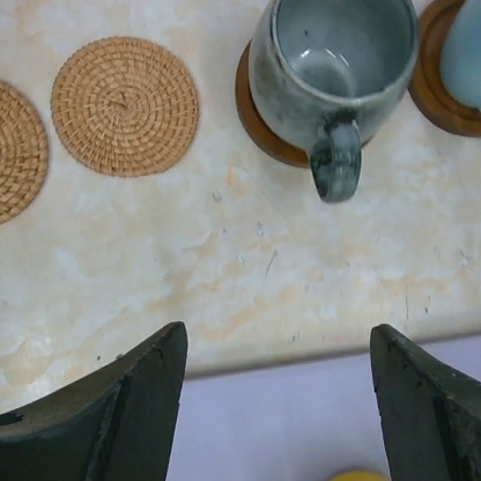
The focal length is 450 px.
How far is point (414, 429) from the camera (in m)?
0.100
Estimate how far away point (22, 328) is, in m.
0.306
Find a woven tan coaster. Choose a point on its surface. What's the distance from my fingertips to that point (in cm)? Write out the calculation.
Where the fingertips would meet: pixel (279, 336), depth ≈ 14.9 cm
Woven tan coaster: pixel (125, 97), depth ≈ 30.8 cm
Forward = object depth - fingertip depth = 30.8 - 14.9 = 15.9 cm
Right of the fingertips ≈ -10.5 cm
Down from the fingertips ≈ -14.3 cm
Straight-line distance = √(forward² + right² + down²) = √(15.9² + (-10.5)² + (-14.3)²) = 23.8 cm
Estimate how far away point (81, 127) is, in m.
0.305
